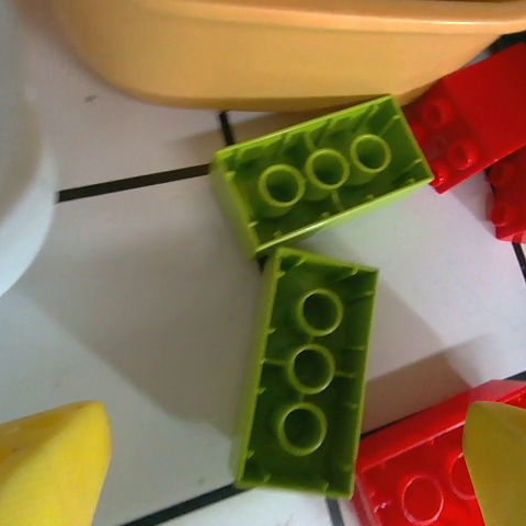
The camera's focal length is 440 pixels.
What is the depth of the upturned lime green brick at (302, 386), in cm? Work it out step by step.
Physical size ≈ 6.3 cm
Edge pixels: (289, 489), (320, 255)
Apparent size = √((320 - 289)² + (489 - 255)²) = 236 px
Distance = focal length · physical size / apparent size = 440 · 6.3 / 236 = 11.7 cm
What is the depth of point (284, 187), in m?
0.133
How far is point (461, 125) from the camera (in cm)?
14.0
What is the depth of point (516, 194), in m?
0.155
